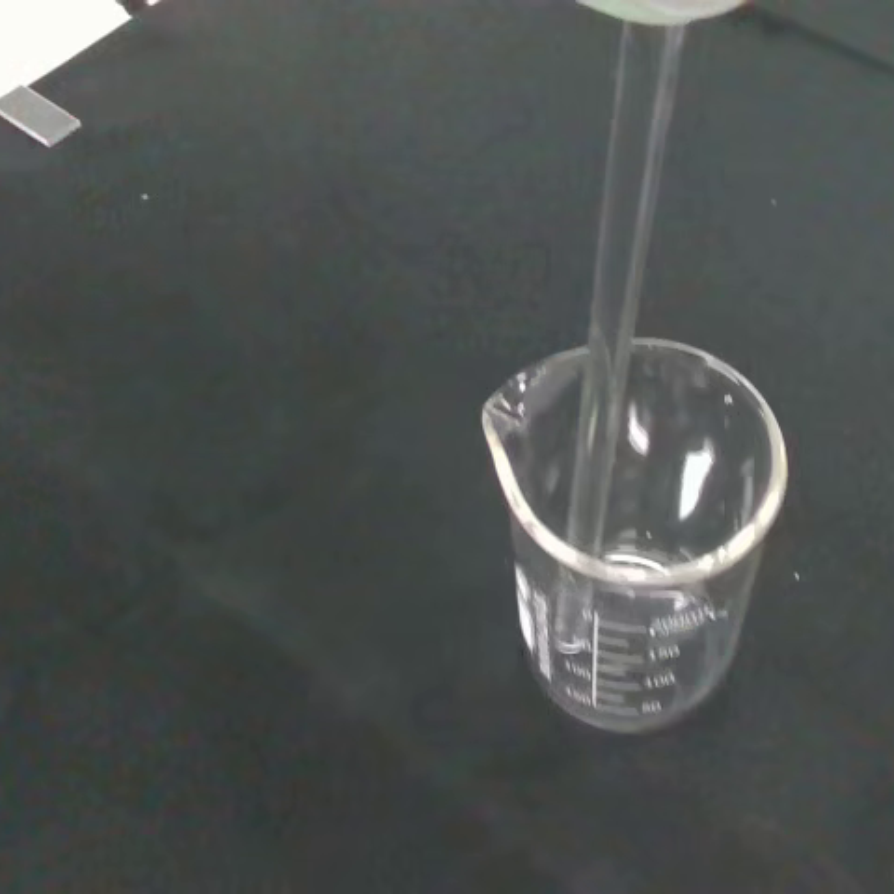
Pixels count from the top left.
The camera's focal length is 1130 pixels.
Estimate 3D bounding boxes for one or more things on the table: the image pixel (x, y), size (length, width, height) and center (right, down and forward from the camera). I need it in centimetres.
- clear glass beaker: [632, 636], [6.7, 6.6, 9.7], [5.0, 2.9, 30.4] cm

